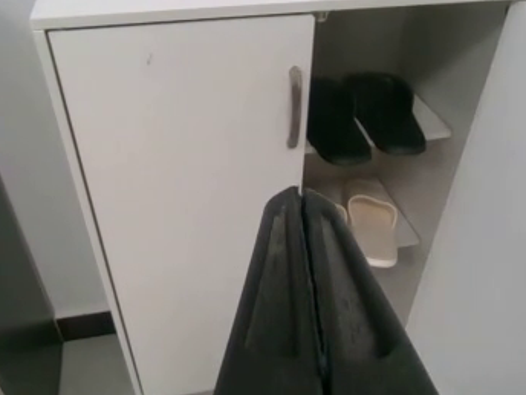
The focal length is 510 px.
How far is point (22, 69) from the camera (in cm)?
69.8
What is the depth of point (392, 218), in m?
0.818
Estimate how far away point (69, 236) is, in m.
0.895
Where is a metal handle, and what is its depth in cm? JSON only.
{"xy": [297, 69], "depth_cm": 48.3}
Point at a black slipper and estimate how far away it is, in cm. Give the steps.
Position in the image: (381, 92)
Edge pixels: (359, 123), (411, 105)
Size in the image = √((411 − 359)² + (123 − 105)²) = 55 px
Real size ≈ 7.7 cm
Depth = focal length × real size ÷ size in the image = 510 × 7.7 ÷ 55 = 71.4 cm
